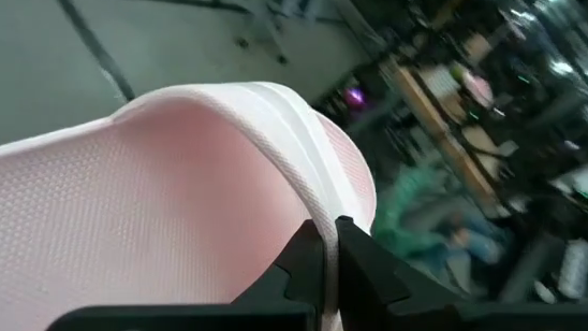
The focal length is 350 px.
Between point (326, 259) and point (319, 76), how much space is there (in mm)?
3171

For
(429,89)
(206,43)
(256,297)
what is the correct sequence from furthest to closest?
1. (206,43)
2. (429,89)
3. (256,297)

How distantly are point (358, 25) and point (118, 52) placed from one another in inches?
132.37

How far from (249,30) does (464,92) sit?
161.9 centimetres

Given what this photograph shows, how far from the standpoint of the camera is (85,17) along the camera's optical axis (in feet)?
5.45

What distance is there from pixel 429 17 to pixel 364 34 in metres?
0.80

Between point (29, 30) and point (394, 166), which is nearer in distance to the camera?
point (29, 30)

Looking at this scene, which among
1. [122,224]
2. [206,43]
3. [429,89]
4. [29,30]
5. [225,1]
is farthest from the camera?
[225,1]

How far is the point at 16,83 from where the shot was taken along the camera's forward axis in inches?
49.71

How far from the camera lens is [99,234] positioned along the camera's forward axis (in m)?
0.13

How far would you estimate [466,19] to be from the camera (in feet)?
11.70

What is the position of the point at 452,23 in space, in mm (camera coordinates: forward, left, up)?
(3643, -1653, 1484)

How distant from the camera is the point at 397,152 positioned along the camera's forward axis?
2.89 meters

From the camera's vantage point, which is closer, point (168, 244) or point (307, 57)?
point (168, 244)

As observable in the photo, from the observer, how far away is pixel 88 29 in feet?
5.38

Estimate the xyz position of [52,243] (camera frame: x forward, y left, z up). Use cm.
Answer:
(12.6, 8.9, -2.9)

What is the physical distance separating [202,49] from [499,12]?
2867mm

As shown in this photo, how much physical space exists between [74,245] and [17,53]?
1619 mm

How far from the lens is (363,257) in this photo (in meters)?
0.08

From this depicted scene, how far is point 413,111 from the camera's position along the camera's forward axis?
1.72 m

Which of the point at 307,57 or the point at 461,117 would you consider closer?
the point at 461,117

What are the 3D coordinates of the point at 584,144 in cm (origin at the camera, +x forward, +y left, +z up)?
(298.2, -251.1, 18.1)

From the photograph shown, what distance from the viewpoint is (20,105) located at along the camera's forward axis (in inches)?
48.44
